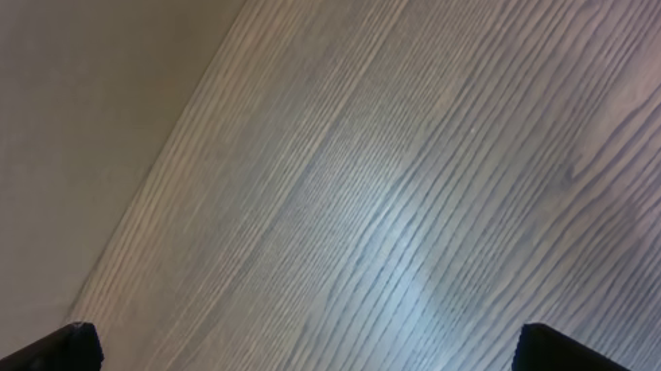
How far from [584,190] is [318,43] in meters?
0.281

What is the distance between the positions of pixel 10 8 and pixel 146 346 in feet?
1.177

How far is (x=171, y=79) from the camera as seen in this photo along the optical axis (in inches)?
18.03

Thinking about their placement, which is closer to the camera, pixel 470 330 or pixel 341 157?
pixel 470 330

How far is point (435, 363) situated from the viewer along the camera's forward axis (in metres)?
0.391

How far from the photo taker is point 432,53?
0.421 metres

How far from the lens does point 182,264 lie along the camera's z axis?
47.4 centimetres

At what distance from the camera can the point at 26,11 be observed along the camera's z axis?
0.304m

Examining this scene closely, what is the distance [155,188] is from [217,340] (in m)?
0.186

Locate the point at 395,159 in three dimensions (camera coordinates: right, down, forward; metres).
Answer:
(0.060, -0.025, 0.420)

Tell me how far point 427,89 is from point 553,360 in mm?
361

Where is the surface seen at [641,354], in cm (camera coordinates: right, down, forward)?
(23.9, 13.1, 35.0)

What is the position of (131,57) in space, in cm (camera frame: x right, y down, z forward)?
(-18.9, -12.2, 40.2)

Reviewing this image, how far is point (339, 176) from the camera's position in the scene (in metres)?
0.433

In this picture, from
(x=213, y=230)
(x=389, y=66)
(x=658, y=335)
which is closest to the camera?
(x=658, y=335)

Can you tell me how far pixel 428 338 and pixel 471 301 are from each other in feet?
0.165

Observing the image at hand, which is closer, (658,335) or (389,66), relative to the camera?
(658,335)

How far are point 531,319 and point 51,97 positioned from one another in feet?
1.460

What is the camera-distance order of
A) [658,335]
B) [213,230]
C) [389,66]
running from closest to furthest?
[658,335] → [389,66] → [213,230]

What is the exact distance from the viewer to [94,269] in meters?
0.507

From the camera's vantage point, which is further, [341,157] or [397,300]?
[341,157]

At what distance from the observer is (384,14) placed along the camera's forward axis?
1.439ft

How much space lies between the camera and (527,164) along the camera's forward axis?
1.272ft
